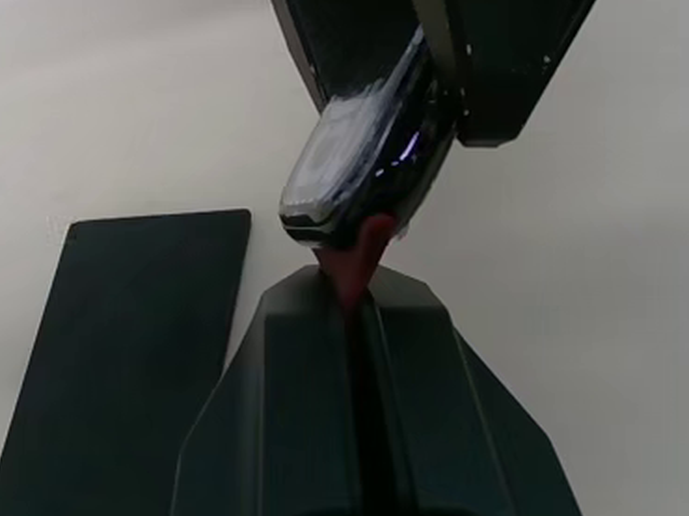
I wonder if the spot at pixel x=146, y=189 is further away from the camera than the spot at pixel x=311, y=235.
yes
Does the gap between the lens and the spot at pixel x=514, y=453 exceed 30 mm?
yes
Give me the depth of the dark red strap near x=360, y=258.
~79 mm
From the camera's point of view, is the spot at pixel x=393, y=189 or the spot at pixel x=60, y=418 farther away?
the spot at pixel x=60, y=418
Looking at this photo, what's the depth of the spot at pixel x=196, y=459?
~66 mm
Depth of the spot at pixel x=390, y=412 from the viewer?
~67 mm
